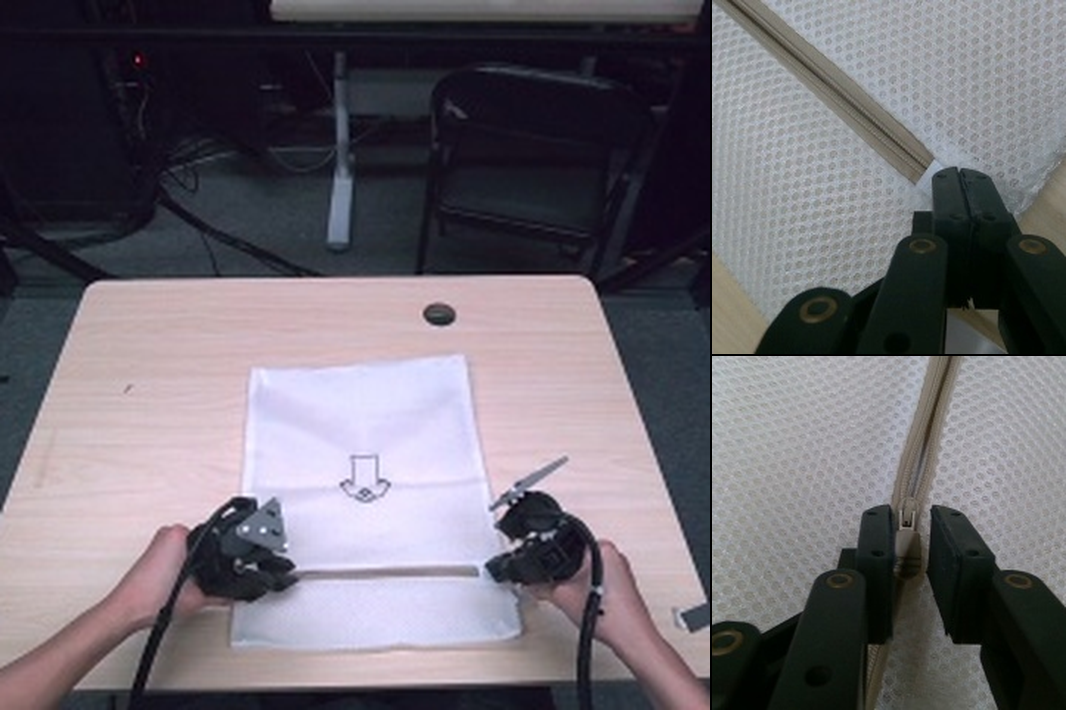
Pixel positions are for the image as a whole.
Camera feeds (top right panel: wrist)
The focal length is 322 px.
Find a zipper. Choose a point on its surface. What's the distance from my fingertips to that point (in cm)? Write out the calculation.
Where the fingertips would meet: at (956, 195), depth ≈ 11.2 cm
Zipper: at (832, 94), depth ≈ 12.6 cm
Forward = object depth - fingertip depth = 12.6 - 11.2 = 1.4 cm
Right of the fingertips ≈ -4.8 cm
Down from the fingertips ≈ -3.9 cm
Distance = √(forward² + right² + down²) = √(1.4² + (-4.8)² + (-3.9)²) = 6.3 cm
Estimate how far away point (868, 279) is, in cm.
10.2
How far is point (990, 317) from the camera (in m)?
0.094
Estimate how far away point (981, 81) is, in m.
0.115
